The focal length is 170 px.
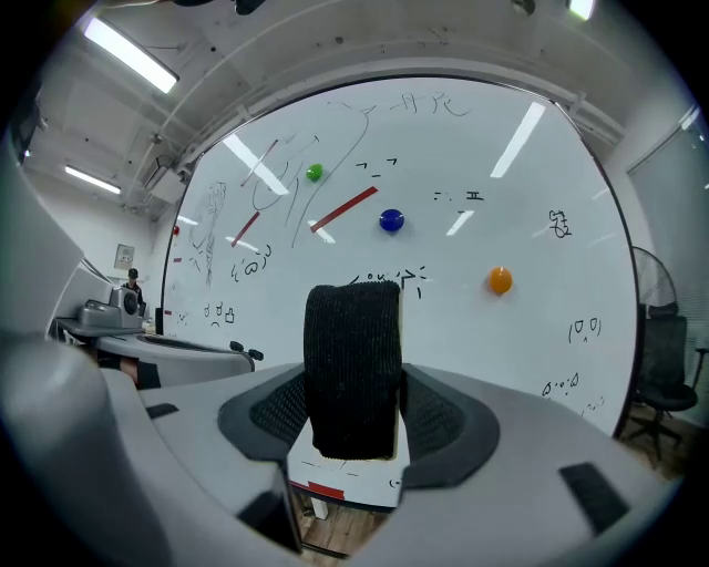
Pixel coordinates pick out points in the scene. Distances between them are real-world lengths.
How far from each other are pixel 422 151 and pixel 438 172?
47mm

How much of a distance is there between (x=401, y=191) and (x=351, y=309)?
0.185 metres

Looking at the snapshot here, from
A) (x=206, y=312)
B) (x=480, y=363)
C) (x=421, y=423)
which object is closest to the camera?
(x=421, y=423)

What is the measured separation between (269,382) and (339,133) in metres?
0.366

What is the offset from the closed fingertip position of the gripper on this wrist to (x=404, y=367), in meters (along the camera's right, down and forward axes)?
(0.037, 0.001, -0.010)

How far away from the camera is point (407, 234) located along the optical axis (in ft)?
0.636

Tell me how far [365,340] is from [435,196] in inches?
7.92

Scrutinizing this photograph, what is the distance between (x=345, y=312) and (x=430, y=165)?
0.238 meters

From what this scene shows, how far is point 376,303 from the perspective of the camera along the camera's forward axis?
0.094 metres

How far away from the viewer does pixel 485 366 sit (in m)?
0.152

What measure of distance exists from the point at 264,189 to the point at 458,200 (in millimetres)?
319

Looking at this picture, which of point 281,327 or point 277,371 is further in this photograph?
point 281,327

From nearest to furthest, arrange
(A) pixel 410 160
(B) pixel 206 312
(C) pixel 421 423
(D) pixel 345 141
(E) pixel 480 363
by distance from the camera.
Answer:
(C) pixel 421 423, (E) pixel 480 363, (A) pixel 410 160, (D) pixel 345 141, (B) pixel 206 312

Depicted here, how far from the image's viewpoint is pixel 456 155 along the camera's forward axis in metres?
0.191

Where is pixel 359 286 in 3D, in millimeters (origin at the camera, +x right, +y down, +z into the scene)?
(2, 3, 99)

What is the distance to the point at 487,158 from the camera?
0.179 m

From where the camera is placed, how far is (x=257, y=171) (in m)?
0.280

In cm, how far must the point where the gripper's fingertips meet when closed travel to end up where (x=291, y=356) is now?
13.8

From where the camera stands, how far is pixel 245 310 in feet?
0.776

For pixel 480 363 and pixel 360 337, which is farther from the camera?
pixel 480 363

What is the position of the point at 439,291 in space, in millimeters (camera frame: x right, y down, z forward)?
(93, 11, 177)

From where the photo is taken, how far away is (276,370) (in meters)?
0.091

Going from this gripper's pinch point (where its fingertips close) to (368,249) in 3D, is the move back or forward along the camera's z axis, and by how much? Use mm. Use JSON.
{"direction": "forward", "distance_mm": 96}

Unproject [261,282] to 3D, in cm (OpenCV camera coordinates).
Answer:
(-14.4, 0.2, 23.5)

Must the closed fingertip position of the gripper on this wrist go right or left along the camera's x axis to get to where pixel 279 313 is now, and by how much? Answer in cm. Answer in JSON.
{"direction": "left", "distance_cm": 10.1}

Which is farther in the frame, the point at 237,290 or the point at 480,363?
the point at 237,290

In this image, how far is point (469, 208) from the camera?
0.179 metres
